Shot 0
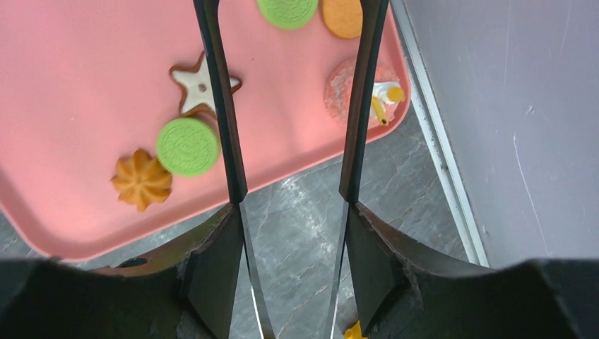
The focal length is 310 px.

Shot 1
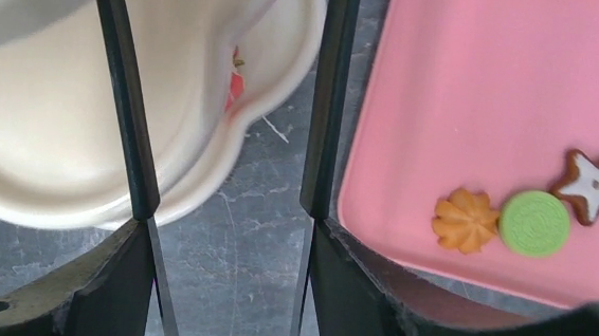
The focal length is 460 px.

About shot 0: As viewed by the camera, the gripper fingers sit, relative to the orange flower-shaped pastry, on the right.
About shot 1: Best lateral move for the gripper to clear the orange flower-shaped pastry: left.
